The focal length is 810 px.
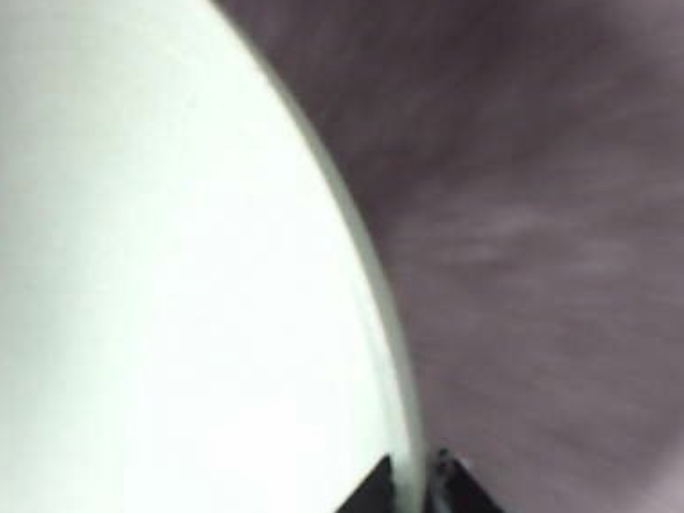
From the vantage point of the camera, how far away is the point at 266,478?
6.43 inches

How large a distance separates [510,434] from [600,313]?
0.128 feet

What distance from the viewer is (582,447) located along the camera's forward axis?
0.191 m

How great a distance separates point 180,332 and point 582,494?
0.342 feet

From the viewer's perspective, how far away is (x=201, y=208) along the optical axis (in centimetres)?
16.0

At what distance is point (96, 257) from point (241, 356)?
43 mm

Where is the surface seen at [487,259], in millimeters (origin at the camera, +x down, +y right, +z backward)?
(1, 36, -198)

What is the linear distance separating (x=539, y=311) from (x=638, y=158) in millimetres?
42

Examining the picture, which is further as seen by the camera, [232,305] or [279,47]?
[279,47]

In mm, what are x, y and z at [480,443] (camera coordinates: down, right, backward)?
(48, 35, -203)

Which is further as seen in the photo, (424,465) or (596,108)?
(596,108)

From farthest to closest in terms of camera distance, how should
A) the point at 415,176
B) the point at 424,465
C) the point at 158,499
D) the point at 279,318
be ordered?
the point at 415,176 → the point at 158,499 → the point at 279,318 → the point at 424,465

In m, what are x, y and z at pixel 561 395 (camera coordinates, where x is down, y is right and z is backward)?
(0.034, 0.054, -0.193)

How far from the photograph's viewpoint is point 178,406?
17.7 centimetres

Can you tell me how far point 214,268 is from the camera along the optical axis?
162 mm

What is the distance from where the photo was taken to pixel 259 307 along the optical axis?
157 mm

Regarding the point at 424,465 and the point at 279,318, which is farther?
the point at 279,318

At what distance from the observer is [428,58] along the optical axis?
0.200m

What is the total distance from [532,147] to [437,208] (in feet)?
0.092

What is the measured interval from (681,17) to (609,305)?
0.065m

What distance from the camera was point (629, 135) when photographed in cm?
18.1

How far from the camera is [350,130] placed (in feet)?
0.692

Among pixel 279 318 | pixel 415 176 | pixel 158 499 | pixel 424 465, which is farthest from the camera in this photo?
pixel 415 176
